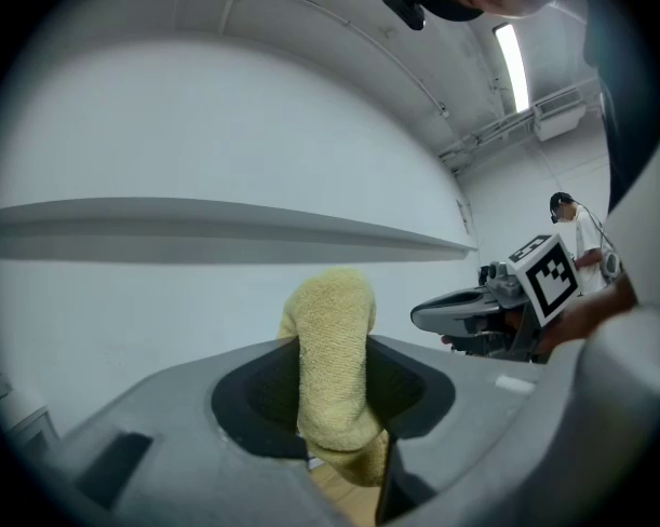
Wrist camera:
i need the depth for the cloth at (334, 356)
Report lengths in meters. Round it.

roughly 0.09 m

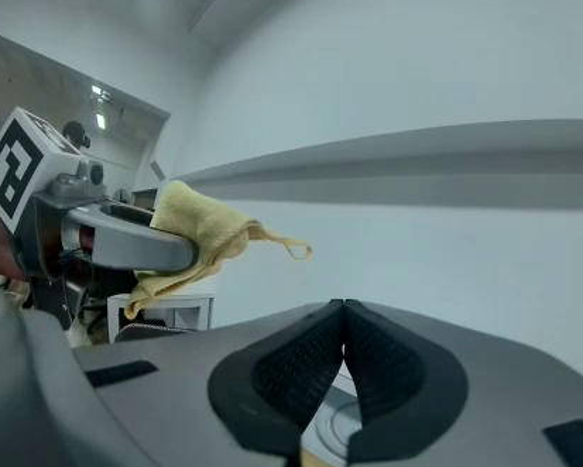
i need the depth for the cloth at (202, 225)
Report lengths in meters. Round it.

roughly 0.17 m

